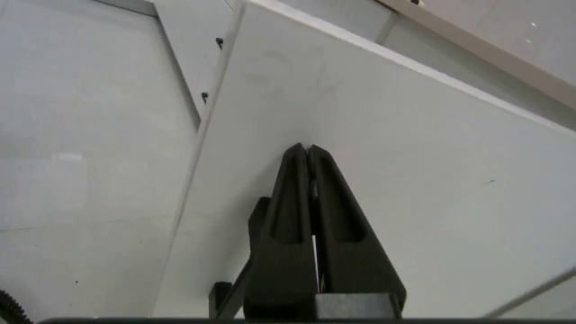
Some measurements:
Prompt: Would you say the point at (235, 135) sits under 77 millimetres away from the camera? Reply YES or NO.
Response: NO

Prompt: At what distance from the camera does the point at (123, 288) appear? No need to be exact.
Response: 654 millimetres

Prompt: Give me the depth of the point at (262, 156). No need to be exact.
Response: 119 millimetres

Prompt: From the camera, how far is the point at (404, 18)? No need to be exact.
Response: 453 millimetres

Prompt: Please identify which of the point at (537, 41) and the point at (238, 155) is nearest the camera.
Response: the point at (238, 155)

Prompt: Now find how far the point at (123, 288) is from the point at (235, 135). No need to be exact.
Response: 709 millimetres

